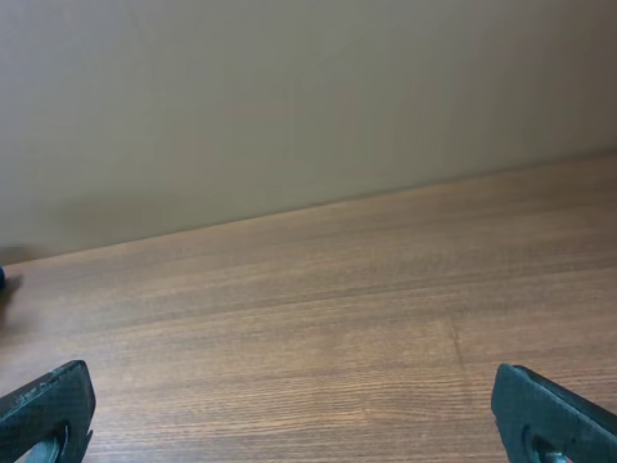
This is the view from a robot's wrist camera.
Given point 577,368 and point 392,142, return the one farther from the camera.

Point 392,142

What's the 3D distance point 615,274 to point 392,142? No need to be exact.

313 mm

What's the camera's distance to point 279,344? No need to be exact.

387 mm

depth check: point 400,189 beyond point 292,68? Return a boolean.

True

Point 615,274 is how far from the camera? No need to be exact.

368 mm

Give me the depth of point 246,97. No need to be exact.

562 mm

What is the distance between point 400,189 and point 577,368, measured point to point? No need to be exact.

368 mm

